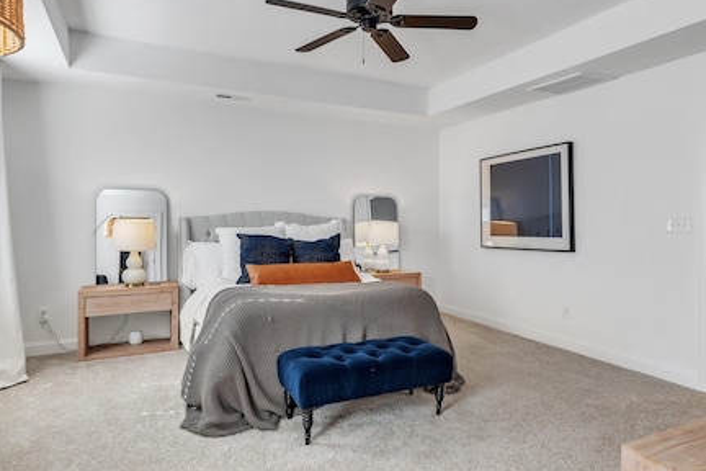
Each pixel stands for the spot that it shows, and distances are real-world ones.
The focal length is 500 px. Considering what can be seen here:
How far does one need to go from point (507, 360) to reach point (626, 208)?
1552 mm

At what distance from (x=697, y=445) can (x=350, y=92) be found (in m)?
4.34

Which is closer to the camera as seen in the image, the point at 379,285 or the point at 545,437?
the point at 545,437

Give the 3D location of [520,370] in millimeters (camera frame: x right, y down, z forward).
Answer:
(1294, 1035, 3808)

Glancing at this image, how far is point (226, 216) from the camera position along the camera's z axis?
4884 mm

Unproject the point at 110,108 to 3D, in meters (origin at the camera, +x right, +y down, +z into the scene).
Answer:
(-2.18, -1.15, 4.50)

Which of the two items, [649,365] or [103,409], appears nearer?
[103,409]

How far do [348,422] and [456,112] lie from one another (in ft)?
11.3

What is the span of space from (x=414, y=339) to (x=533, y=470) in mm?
1027

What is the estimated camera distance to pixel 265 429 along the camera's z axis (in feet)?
9.06

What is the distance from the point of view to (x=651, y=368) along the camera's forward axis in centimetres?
370

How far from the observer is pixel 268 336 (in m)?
2.91

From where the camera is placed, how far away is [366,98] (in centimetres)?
495

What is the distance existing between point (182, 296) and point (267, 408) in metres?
2.16

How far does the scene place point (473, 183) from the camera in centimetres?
557

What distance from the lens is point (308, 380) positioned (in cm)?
253

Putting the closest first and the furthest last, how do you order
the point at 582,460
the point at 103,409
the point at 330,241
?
the point at 582,460 → the point at 103,409 → the point at 330,241

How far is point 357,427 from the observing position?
2.80 m

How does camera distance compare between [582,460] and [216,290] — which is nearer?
[582,460]

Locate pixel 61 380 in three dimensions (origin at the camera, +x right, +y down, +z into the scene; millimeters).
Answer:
(-2093, 1037, 3653)

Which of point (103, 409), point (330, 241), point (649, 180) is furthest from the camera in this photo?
point (330, 241)

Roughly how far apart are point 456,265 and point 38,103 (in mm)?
4489

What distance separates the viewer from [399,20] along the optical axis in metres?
2.75
